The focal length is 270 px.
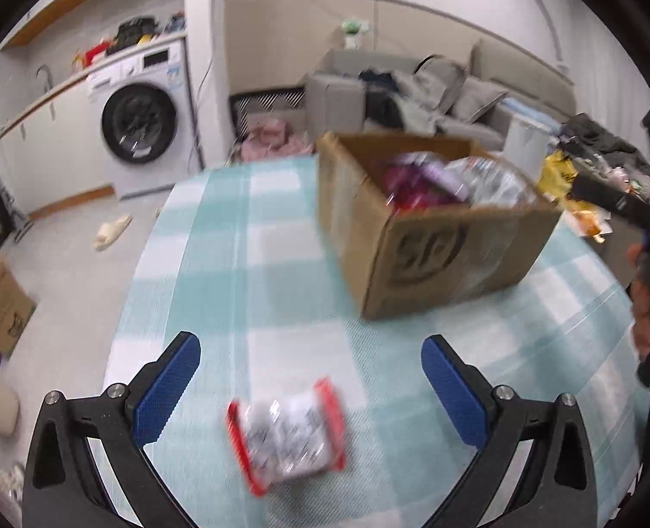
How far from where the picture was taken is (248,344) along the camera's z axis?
0.24m

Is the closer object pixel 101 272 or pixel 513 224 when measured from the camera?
pixel 513 224

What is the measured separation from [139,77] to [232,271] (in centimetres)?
165.5

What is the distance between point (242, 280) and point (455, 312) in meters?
0.24

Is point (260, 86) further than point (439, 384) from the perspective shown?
Yes

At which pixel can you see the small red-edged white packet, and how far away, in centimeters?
[287,432], 16.8 centimeters

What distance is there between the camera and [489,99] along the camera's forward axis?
1474mm

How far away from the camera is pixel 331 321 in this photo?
0.26m

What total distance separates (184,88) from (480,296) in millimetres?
1749

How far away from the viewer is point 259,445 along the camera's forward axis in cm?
15.2

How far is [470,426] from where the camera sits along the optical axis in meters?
0.06

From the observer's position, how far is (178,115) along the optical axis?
4.204 ft

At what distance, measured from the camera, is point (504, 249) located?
0.710ft

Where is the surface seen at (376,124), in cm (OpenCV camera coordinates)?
(31.5, -82.9, 140.7)

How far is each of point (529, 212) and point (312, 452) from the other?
272 mm

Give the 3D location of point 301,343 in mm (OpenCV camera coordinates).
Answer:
(-22, 75, 243)

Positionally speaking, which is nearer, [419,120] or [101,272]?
[101,272]

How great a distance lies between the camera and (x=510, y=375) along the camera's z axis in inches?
8.01
